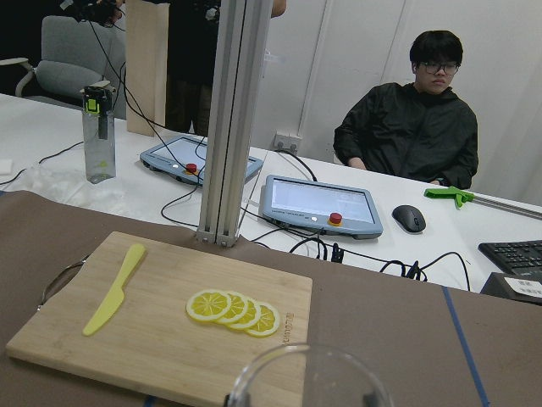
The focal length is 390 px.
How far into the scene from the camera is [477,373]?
52.9 cm

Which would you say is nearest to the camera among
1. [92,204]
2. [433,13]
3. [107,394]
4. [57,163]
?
[107,394]

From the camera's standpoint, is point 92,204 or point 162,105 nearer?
point 92,204

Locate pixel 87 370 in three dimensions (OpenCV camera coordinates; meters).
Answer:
(-0.200, 0.183, 0.424)

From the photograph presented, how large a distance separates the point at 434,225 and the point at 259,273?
677mm

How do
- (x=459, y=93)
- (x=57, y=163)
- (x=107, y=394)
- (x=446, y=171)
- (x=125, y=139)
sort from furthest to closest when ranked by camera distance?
(x=459, y=93) → (x=446, y=171) → (x=125, y=139) → (x=57, y=163) → (x=107, y=394)

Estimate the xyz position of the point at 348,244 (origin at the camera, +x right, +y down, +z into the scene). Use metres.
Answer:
(0.182, 0.101, 0.933)

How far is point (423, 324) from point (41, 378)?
0.507m

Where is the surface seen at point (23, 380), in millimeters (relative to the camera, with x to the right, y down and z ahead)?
(-265, 189, 414)

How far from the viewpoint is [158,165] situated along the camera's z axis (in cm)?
105.8

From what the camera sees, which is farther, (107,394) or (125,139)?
(125,139)

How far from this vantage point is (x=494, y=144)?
250.0 centimetres

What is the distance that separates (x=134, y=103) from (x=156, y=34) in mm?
227

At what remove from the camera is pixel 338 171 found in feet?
4.239

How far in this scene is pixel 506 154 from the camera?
2507 mm

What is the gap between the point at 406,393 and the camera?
48.2 centimetres

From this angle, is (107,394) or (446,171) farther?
(446,171)

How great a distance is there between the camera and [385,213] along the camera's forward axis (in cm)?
109.9

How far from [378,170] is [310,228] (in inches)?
32.37

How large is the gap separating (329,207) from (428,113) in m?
0.918

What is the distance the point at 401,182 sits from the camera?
1.303 meters

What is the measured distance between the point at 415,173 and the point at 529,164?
1.062m

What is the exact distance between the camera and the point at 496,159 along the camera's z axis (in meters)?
2.537
